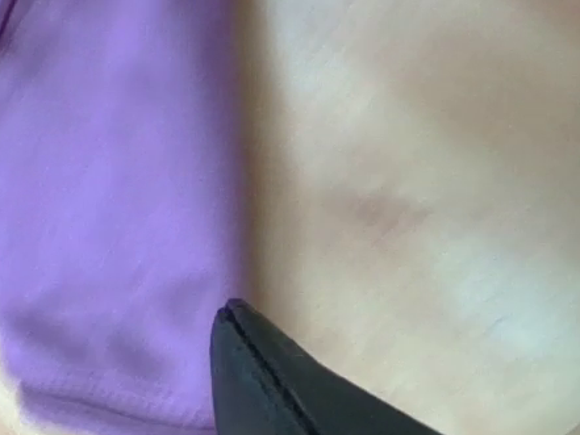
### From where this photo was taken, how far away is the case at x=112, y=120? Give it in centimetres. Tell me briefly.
Around 21.1 centimetres.

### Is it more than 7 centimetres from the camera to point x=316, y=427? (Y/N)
Y

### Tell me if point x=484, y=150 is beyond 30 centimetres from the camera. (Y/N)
N

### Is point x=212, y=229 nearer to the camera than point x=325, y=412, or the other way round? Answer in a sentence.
Point x=325, y=412 is closer.

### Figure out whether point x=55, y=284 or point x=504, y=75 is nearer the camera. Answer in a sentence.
Pretty sure it's point x=504, y=75.

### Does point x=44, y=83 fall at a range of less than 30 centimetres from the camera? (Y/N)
Y

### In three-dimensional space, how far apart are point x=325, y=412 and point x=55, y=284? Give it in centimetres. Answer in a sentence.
I'd say 15.3 centimetres.

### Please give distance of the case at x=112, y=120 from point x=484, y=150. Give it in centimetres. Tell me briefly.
roughly 8.7 centimetres

